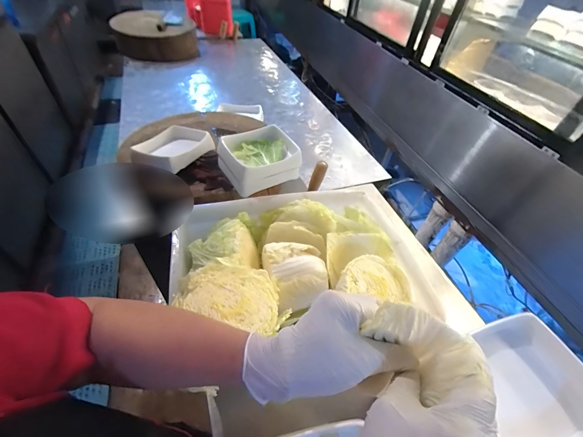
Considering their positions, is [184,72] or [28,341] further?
[184,72]

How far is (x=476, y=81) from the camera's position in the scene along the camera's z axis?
1.471 meters

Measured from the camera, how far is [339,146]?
3.323ft

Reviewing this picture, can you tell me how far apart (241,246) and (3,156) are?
3.855 ft

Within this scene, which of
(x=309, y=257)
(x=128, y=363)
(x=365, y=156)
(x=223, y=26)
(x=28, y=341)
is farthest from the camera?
(x=223, y=26)

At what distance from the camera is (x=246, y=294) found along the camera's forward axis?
41.0 centimetres

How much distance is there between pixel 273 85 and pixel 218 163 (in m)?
0.877

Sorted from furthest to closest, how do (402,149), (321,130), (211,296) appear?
1. (402,149)
2. (321,130)
3. (211,296)

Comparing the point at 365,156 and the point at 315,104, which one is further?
the point at 315,104

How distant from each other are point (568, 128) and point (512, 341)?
745 mm

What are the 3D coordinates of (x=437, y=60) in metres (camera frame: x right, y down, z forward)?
(0.571, -0.619, 1.101)

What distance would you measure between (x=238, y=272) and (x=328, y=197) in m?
0.266

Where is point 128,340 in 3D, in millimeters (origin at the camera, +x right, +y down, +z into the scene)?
(-145, 108, 249)

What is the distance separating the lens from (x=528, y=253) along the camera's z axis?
1.246m

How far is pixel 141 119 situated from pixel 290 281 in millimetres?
887

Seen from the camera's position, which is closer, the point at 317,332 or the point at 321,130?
the point at 317,332

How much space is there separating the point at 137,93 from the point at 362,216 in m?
0.996

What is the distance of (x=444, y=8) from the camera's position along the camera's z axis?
1.106m

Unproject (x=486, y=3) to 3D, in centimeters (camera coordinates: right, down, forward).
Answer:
(79.9, -88.2, 115.1)

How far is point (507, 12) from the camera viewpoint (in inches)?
46.04

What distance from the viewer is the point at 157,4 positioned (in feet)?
5.935

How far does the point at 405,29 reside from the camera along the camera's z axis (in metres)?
1.245

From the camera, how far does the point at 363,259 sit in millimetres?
502
